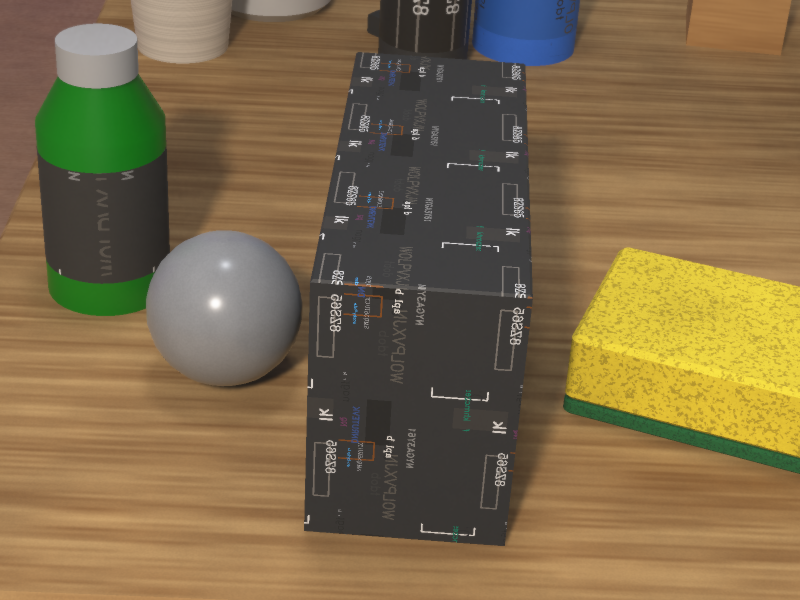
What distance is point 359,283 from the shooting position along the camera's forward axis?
457mm

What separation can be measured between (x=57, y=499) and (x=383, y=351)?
0.422 ft

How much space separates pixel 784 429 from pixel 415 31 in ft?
1.135

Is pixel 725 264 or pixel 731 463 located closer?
pixel 731 463

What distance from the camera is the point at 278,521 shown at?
51.2cm

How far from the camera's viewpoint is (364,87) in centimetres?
57.4

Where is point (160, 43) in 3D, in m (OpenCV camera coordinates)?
(-0.125, -0.134, 0.815)

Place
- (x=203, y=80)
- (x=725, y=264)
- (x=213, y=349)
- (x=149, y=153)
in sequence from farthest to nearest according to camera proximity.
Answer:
(x=203, y=80), (x=725, y=264), (x=149, y=153), (x=213, y=349)

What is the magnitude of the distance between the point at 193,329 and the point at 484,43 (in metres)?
0.360

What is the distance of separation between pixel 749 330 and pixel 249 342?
18.0 cm

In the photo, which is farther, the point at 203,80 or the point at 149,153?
the point at 203,80

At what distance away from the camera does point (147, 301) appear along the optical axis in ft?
1.832

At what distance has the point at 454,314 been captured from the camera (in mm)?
460

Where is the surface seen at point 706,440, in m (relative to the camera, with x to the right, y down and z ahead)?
(0.109, 0.050, 0.554)

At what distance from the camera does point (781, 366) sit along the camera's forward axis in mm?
544

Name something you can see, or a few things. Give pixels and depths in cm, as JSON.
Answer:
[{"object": "ball", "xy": [224, 308], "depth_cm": 53.9}]

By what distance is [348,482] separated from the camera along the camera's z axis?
496mm

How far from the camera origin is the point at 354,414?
48.2 centimetres
